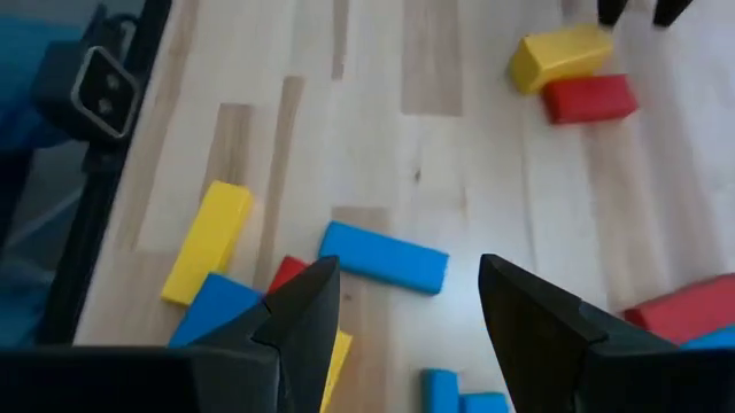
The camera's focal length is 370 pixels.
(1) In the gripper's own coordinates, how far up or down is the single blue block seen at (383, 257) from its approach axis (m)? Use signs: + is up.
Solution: -0.049
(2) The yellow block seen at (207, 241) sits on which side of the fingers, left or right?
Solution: left
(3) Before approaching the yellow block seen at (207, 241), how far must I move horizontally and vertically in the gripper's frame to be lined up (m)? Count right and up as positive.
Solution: [-0.108, -0.039]
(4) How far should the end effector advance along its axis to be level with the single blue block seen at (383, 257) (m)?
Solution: 0.100
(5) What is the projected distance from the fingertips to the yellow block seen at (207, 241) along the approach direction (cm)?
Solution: 10.0
